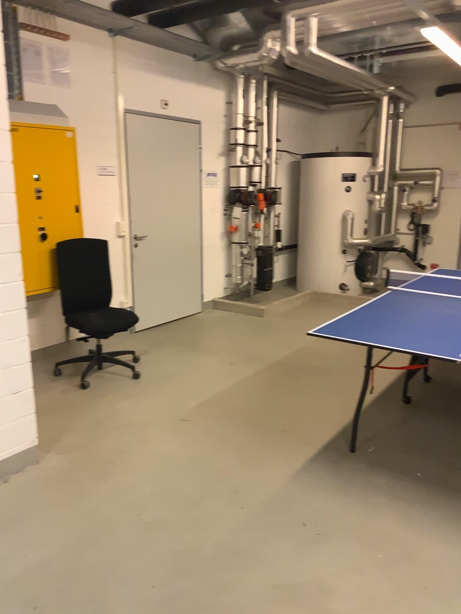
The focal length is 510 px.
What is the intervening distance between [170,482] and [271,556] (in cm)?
74

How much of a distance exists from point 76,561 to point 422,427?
225 centimetres

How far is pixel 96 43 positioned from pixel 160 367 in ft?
9.69

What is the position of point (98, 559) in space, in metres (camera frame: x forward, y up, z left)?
(2.12, -1.08, 0.55)

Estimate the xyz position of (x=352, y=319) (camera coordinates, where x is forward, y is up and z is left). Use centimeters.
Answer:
(305, -11, -74)

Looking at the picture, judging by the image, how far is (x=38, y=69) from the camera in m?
4.10

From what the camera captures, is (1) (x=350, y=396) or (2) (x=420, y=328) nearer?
(2) (x=420, y=328)

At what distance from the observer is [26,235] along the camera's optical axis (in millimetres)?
3947

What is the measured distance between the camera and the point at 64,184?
413 centimetres

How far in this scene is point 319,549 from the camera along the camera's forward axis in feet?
7.18

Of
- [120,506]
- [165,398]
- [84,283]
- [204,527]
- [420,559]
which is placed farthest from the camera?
[84,283]

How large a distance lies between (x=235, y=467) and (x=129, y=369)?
5.21ft

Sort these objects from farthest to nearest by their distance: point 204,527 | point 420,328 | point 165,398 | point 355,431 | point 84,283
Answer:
point 84,283
point 165,398
point 355,431
point 420,328
point 204,527

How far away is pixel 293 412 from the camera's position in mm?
3529

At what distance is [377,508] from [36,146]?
3409 millimetres

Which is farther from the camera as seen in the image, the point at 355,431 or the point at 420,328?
the point at 355,431

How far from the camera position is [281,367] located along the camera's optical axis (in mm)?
4395

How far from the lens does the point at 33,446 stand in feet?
9.31

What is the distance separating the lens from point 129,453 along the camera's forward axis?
2963mm

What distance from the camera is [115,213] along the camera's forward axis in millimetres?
4957

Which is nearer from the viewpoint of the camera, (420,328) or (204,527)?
(204,527)

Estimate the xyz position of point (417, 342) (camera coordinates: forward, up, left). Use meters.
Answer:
(2.53, -0.21, -0.93)

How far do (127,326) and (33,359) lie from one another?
1066 mm
